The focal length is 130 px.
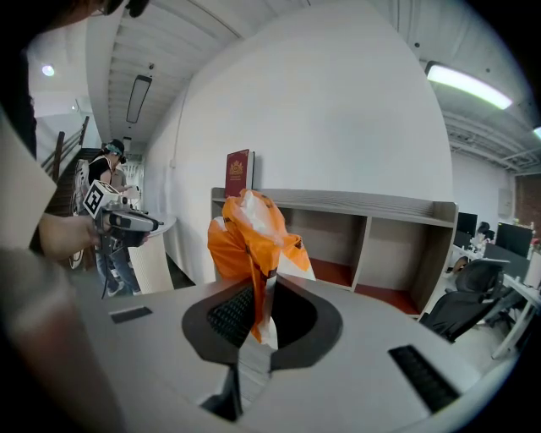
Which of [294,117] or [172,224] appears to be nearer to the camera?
[294,117]

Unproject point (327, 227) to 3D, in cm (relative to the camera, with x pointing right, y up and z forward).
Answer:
(22.4, -5.6, 44.6)

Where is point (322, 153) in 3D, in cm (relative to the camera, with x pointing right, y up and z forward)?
(20.4, 22.1, 42.6)

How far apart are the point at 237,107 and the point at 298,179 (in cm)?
61.5

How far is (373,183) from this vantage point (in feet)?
1.130

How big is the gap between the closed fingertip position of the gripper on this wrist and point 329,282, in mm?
333

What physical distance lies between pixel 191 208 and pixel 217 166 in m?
0.487

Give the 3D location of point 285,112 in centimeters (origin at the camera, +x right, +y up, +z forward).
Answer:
(8.1, 45.4, 48.3)

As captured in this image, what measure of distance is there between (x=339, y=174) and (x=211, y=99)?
3.671 feet

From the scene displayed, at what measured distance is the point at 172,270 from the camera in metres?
1.415

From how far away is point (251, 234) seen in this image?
99mm

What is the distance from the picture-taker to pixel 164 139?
1482 millimetres

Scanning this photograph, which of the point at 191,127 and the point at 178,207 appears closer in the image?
the point at 191,127

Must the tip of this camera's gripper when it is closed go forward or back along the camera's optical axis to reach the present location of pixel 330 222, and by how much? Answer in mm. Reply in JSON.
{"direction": "forward", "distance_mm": 332}

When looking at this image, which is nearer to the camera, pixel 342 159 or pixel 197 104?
pixel 342 159

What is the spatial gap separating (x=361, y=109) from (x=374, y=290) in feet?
2.158

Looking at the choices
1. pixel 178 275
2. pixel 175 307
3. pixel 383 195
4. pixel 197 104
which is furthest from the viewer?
pixel 178 275

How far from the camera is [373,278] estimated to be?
35.7 centimetres

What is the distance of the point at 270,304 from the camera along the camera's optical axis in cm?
9.3

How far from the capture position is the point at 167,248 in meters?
1.589

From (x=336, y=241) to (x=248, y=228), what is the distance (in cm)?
43.7

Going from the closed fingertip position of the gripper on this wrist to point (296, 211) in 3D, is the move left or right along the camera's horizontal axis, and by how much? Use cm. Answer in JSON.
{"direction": "right", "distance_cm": 12.3}

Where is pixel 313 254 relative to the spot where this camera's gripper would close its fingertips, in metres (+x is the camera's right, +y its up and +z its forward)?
(0.191, -0.112, 0.375)

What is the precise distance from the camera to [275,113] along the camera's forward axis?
50.8cm

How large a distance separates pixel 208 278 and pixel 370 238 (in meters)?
1.153

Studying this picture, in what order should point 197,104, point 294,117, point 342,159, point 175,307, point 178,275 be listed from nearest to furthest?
point 175,307 < point 342,159 < point 294,117 < point 197,104 < point 178,275

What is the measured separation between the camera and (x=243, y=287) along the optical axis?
81 mm
